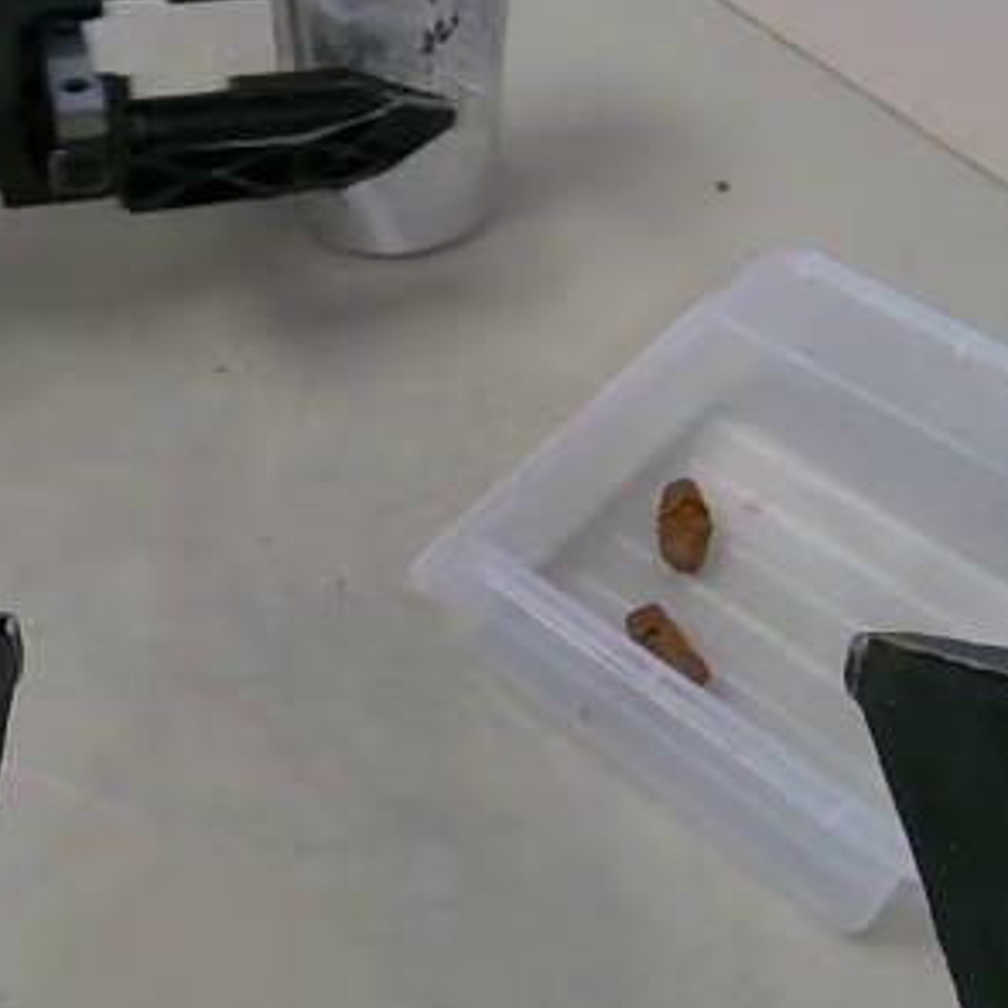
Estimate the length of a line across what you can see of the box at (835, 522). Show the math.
True size ~ 11.6 cm
Endpoints: (634, 775), (982, 340)
Size in the image = sqrt((982 - 634)**2 + (775 - 340)**2) = 557 px
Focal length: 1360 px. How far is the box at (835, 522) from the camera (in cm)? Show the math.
Depth = focal length * true size / size in the image = 1360 * 11.6 / 557 = 28.3 cm
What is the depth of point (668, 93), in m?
0.387
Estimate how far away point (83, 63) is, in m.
0.281
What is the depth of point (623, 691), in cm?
25.8
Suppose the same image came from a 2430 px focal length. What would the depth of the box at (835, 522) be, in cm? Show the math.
Depth = focal length * true size / size in the image = 2430 * 11.6 / 557 = 50.6 cm
